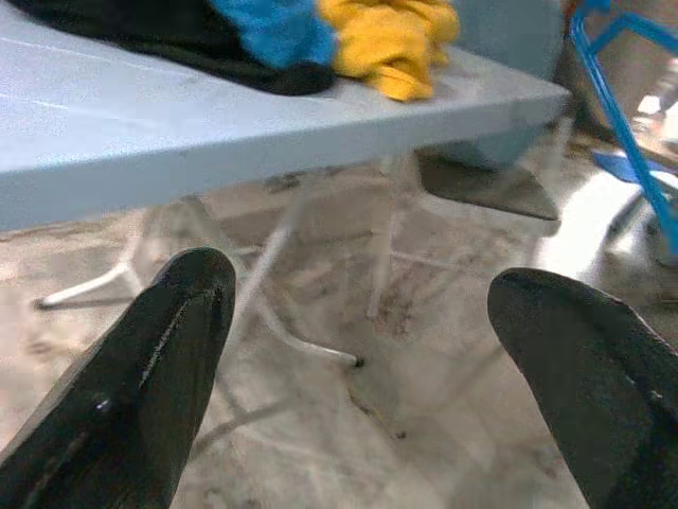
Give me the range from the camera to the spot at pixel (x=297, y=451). It's about 90.1 cm away.
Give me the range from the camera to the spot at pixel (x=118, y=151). It's about 28.1 cm away.
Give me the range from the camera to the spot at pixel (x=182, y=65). It's about 42.9 cm away.
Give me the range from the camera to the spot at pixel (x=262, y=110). It's about 37.4 cm away.
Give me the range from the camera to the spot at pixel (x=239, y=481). It's about 83.6 cm away.
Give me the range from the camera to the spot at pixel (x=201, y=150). It's about 31.0 cm away.
